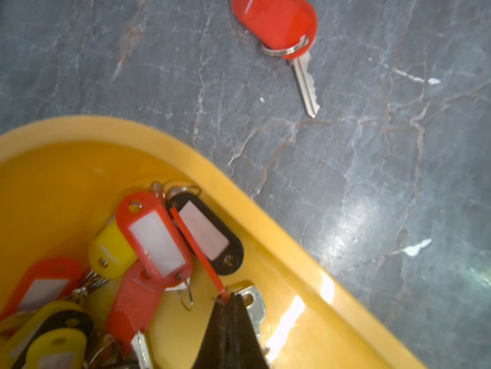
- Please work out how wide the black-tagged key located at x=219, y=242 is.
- 16 millimetres
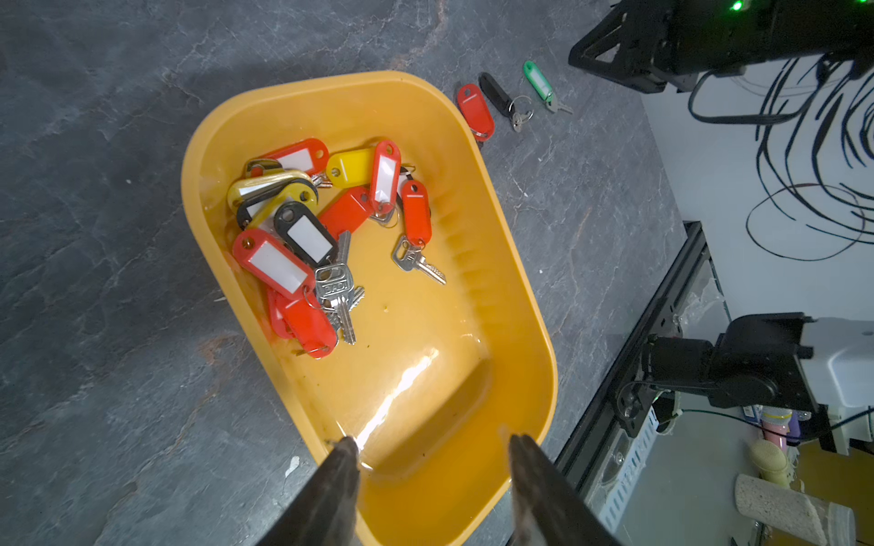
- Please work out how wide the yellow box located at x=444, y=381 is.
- 162 millimetres
